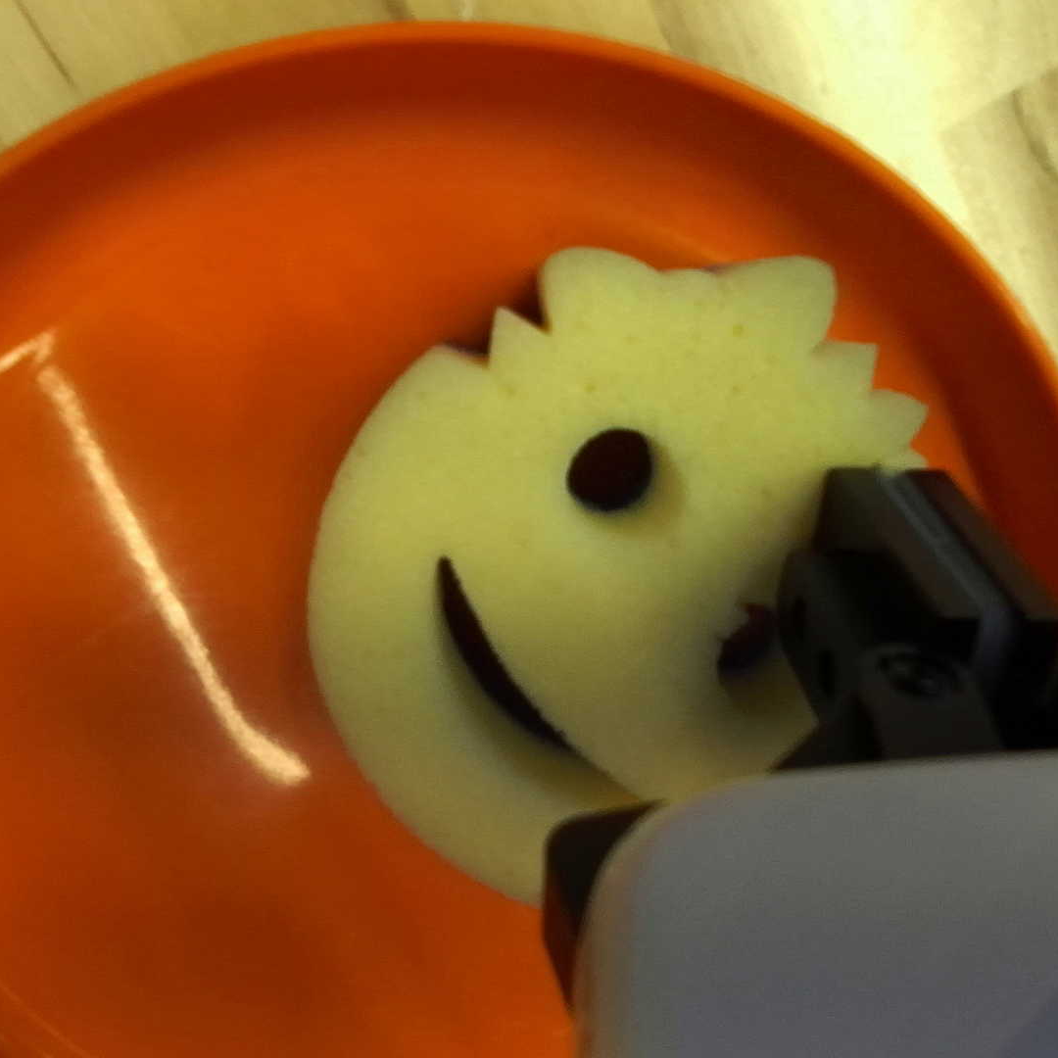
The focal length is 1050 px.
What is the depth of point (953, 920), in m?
0.067
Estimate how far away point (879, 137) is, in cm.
18.3
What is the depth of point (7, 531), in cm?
19.3
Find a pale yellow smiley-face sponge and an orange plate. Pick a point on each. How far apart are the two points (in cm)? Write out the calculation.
Pale yellow smiley-face sponge: pixel (467, 490), depth ≈ 16.0 cm
Orange plate: pixel (171, 254), depth ≈ 18.0 cm
Difference in the image plane ≈ 6.6 cm
Depth difference = 18.0 − 16.0 = 2.0 cm
Distance = √(difference in the image plane² + depth difference²) = √(6.6² + 2.0²) = 6.9 cm
